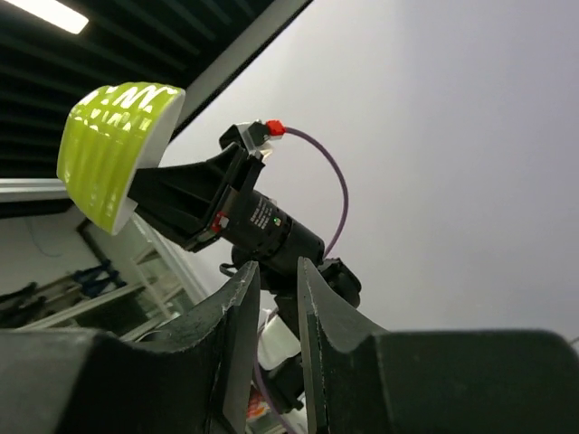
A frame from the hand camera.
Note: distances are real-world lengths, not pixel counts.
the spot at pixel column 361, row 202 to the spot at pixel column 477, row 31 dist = 38.0 cm
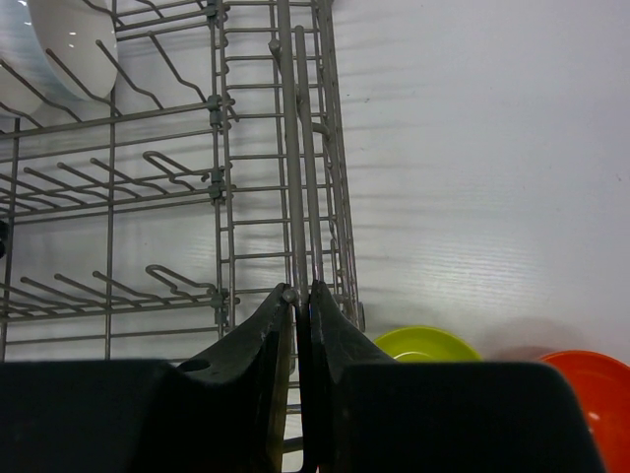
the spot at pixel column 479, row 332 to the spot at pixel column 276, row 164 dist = 23.5 cm
